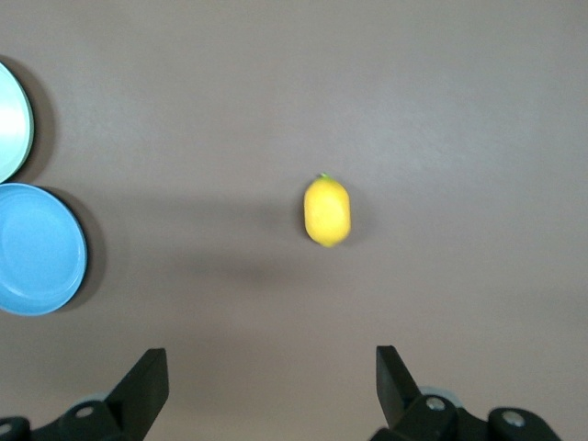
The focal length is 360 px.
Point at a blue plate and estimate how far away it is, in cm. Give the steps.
Pixel: (43, 254)
Edge pixels: (43, 190), (43, 313)
Span in pixels = 313 - 190 = 123 px
True span ≈ 18.7 cm
Depth = focal length × true span / span in pixels = 360 × 18.7 / 123 = 54.7 cm
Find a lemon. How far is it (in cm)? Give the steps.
Pixel: (327, 211)
Edge pixels: (327, 175), (327, 246)
Span in pixels = 246 - 175 = 71 px
True span ≈ 9.1 cm
Depth = focal length × true span / span in pixels = 360 × 9.1 / 71 = 46.1 cm
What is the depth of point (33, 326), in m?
0.566
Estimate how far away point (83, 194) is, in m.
0.524
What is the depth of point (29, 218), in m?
0.531
